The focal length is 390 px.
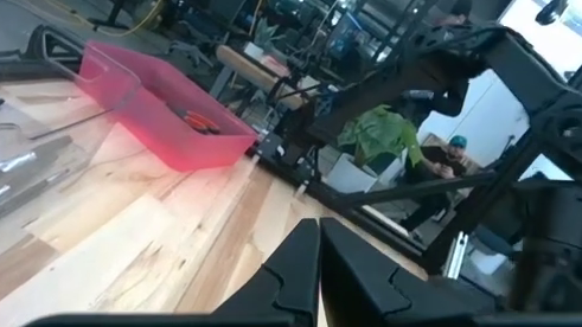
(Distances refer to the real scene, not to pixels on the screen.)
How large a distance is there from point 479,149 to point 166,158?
3.615 meters

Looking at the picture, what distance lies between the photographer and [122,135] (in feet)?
1.751

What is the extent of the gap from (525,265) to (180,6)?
13.201 feet

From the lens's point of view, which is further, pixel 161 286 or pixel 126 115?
pixel 126 115

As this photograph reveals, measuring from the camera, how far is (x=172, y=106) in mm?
744

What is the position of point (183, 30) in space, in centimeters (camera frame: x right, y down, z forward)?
(-106.9, -132.0, 379.1)

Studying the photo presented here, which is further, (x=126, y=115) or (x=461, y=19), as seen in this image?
(x=126, y=115)

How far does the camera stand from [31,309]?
0.251 meters

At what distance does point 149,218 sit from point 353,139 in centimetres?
47.7

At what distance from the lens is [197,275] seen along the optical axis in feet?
1.229

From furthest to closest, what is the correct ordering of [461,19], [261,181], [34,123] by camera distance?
[261,181] > [461,19] > [34,123]

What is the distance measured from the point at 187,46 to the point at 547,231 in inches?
152.95

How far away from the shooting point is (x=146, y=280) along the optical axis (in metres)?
0.333

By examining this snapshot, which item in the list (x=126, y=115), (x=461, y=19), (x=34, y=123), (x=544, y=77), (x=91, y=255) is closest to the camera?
(x=91, y=255)

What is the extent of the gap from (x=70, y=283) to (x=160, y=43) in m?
3.984

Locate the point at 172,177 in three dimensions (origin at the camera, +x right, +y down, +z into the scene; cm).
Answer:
(-16.0, 1.8, 51.5)

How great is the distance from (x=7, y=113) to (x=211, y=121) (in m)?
0.333

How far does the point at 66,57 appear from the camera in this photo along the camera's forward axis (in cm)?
59.3

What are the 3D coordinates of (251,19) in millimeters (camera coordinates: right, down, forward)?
(-372, -1361, 3629)

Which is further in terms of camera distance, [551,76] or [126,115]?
[126,115]

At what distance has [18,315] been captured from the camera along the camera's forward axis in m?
0.243

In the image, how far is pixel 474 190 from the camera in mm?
746

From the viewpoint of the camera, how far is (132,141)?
0.536m
